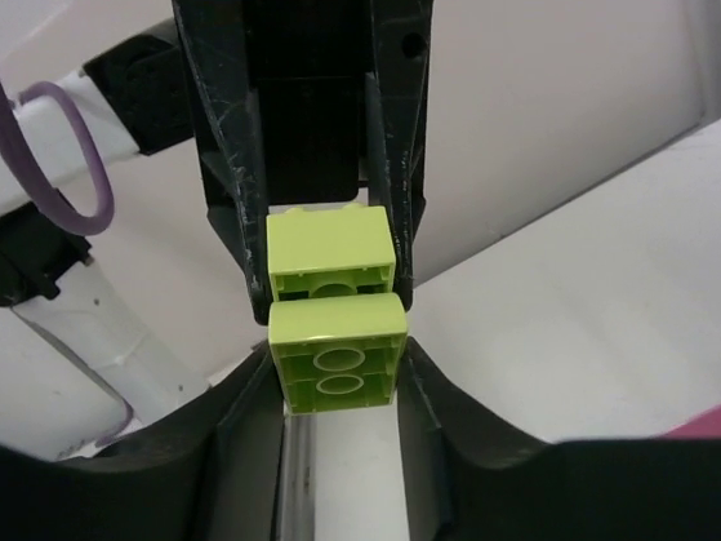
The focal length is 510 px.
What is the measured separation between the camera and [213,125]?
15.6 cm

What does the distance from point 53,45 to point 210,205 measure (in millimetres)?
558

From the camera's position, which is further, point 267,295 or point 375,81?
point 375,81

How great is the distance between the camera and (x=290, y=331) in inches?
4.66

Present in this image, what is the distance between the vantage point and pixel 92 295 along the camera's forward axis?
1.467 feet

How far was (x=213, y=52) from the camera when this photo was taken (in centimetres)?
15.7

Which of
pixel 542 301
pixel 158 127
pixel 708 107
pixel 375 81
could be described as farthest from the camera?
pixel 708 107

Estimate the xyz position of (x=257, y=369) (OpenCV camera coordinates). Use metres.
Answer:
(-0.023, 0.022, 0.114)

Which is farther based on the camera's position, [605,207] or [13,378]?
[13,378]

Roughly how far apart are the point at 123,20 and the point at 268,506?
2.118 ft

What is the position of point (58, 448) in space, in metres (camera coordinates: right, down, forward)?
(-0.538, 0.317, 0.891)

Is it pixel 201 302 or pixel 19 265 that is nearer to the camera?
pixel 19 265

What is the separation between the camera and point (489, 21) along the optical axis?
676mm

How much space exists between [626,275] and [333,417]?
376mm

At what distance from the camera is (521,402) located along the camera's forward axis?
1.610ft

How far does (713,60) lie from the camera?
2.390 ft

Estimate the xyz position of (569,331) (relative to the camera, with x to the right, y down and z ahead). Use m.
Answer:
(0.218, 0.063, 0.529)

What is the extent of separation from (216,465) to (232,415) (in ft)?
0.06

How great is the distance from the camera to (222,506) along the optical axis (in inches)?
2.95

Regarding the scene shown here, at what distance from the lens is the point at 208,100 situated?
155 mm

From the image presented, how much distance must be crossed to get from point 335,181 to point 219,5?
78 millimetres

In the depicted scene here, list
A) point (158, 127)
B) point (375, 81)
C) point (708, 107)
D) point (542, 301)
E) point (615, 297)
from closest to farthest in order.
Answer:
point (375, 81) < point (158, 127) < point (615, 297) < point (542, 301) < point (708, 107)

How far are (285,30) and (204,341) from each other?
758 millimetres
